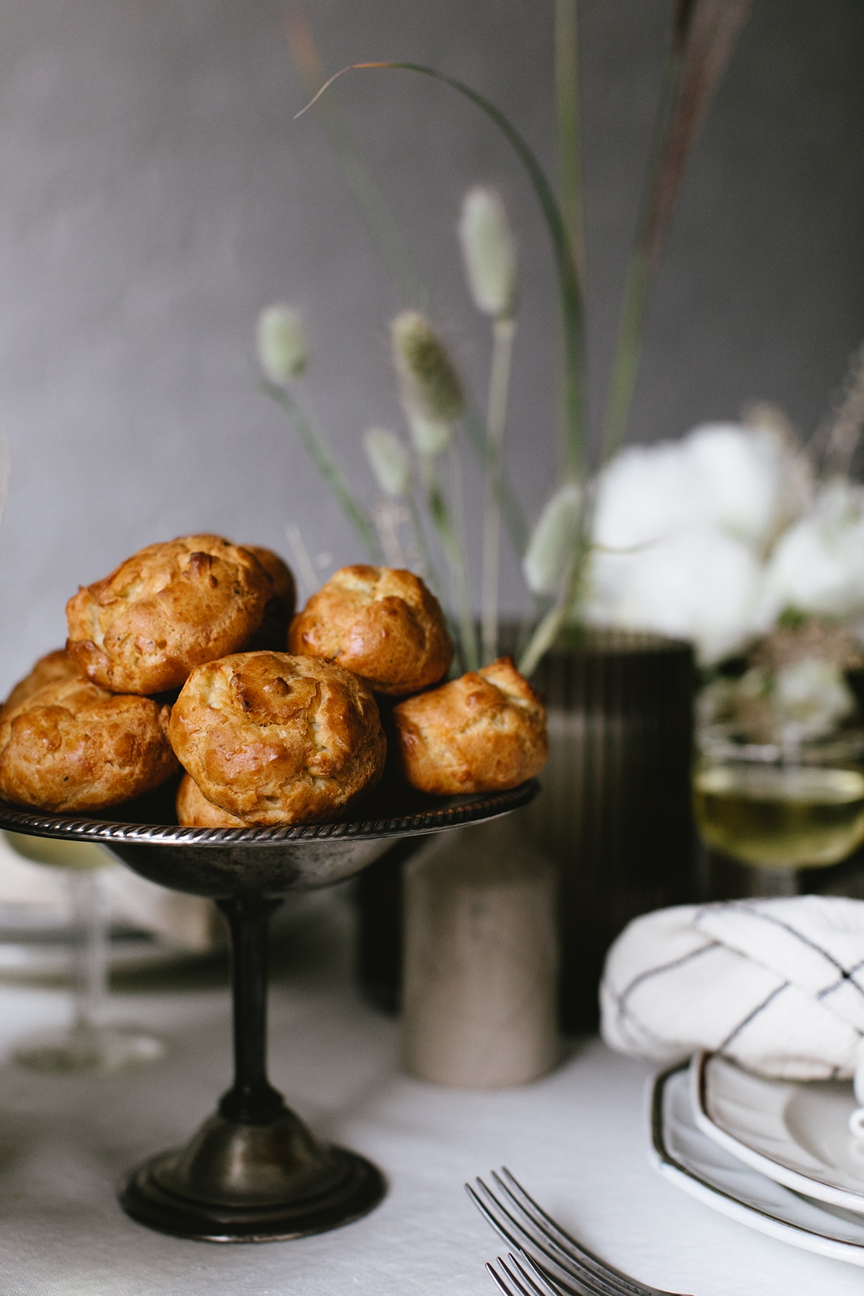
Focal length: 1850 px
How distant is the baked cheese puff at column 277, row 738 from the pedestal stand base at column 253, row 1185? 0.159 m.
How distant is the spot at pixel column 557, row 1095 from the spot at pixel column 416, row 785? 0.173 m.
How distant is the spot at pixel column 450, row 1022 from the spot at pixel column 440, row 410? 0.222 m.
